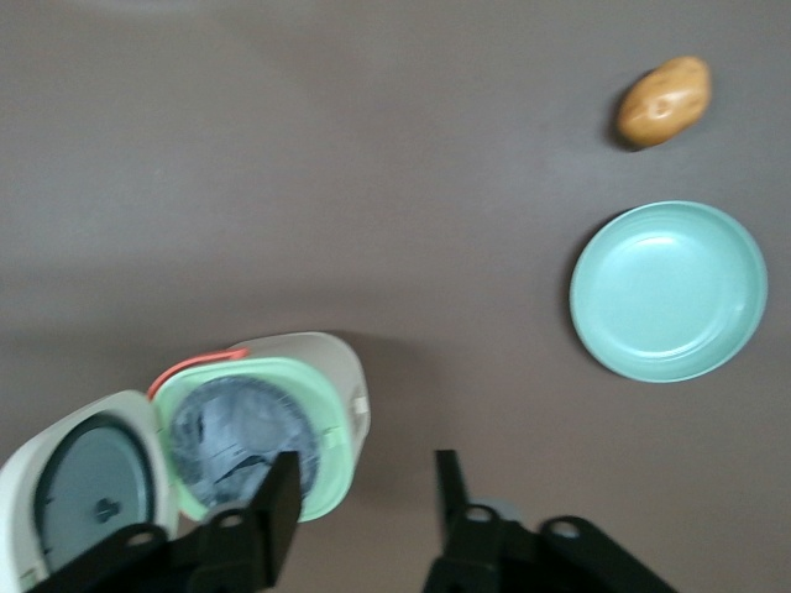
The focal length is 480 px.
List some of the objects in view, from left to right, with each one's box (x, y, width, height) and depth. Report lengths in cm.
- turquoise plate: [570, 201, 198, 182], 52.4 cm
- brown potato: [617, 57, 94, 90], 45.7 cm

